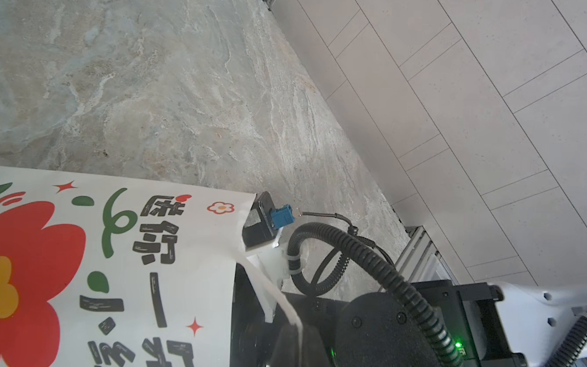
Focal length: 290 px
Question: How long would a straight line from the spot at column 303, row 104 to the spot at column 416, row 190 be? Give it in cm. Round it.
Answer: About 38 centimetres.

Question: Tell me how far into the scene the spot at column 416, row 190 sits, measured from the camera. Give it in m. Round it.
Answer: About 0.79 metres.

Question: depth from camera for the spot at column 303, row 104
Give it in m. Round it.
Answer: About 0.70 metres.

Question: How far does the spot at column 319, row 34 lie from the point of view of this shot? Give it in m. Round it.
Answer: About 0.79 metres.

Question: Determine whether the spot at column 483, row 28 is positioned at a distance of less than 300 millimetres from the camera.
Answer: No.

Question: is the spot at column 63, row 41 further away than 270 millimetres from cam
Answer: Yes.

